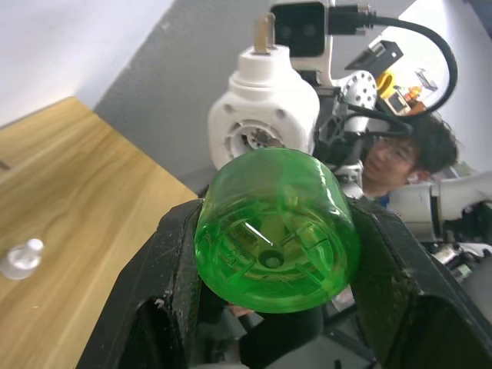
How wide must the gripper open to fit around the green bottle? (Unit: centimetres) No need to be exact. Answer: 4 centimetres.
